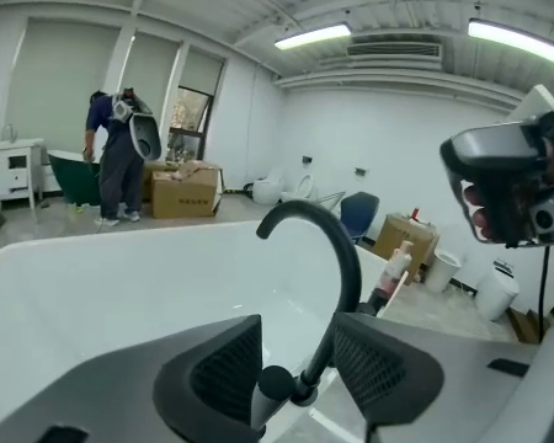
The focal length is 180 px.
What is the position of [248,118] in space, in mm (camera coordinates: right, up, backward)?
(-626, 2122, -3562)

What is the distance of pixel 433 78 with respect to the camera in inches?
59.23

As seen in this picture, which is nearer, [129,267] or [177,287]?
[129,267]

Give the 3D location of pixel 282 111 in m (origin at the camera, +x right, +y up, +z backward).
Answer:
(0.087, 2.555, -3.934)

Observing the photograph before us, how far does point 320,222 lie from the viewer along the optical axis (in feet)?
0.718

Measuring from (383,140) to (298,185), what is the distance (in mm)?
1672

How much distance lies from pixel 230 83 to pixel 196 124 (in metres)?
1.026

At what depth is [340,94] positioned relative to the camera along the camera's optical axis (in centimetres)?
291.0

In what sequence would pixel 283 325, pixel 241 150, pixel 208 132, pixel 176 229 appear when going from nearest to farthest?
pixel 176 229
pixel 283 325
pixel 208 132
pixel 241 150

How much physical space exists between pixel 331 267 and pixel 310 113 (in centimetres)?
346.1

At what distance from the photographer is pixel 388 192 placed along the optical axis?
2535 mm

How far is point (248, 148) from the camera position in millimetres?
3844

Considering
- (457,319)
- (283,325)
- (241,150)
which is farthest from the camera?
(241,150)

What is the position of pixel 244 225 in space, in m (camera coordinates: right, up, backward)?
(-0.167, -0.022, -0.945)

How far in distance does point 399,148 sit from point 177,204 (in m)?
3.161

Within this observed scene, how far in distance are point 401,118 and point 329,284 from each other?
2.811 meters

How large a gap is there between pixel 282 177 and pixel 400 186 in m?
2.307

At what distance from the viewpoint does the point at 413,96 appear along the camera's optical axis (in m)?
2.060

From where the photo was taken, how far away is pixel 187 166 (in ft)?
7.421

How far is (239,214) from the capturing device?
9.183 ft

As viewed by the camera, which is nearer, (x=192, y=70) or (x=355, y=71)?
(x=355, y=71)

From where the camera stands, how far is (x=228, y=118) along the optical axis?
333.6 centimetres

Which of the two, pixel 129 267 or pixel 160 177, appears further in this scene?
pixel 160 177
